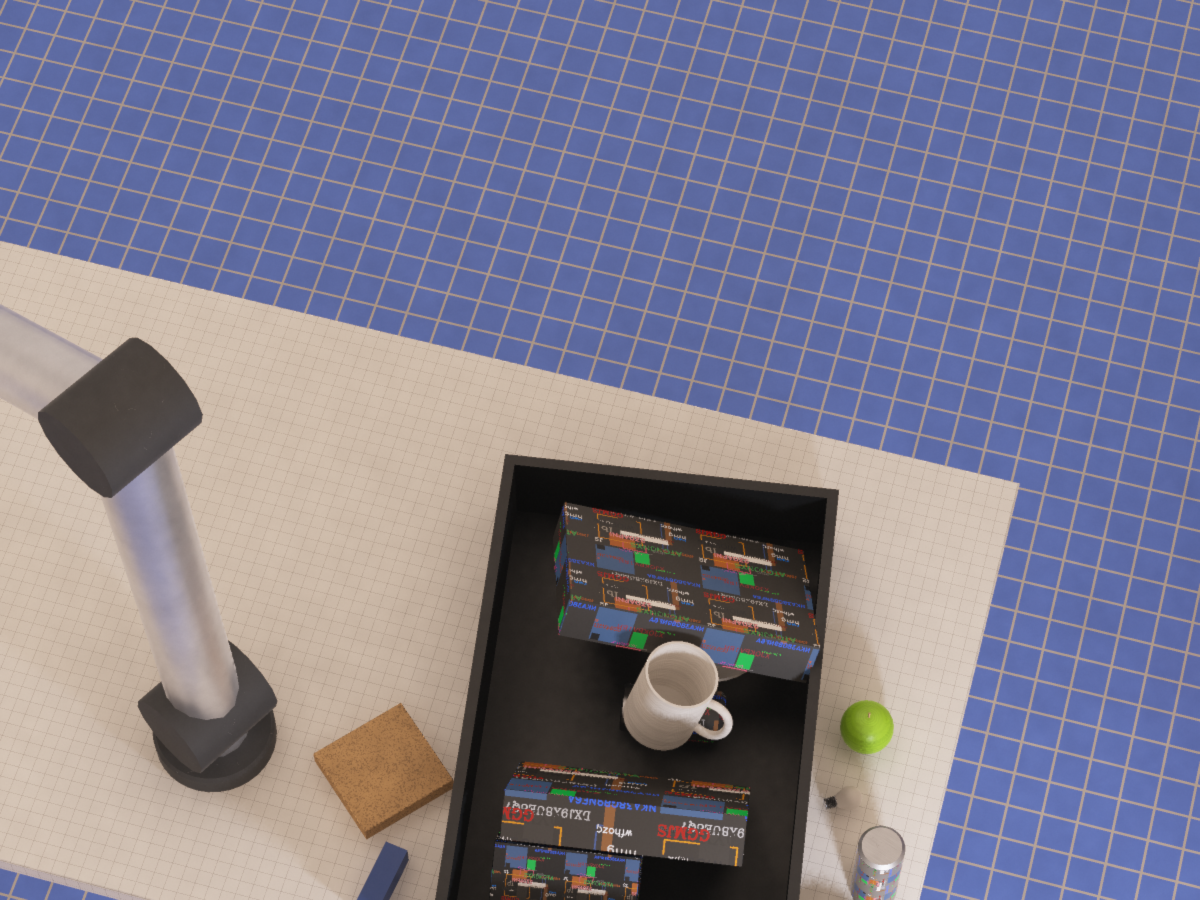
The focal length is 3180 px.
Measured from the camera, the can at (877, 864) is 3.52m away.
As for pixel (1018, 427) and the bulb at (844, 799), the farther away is pixel (1018, 427).
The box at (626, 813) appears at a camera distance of 3.49m.
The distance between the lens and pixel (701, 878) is 3.65m.
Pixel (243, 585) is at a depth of 3.84m.
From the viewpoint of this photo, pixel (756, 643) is 3.63m away.
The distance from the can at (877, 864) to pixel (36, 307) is 1.31m.
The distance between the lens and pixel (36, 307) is 4.03m.
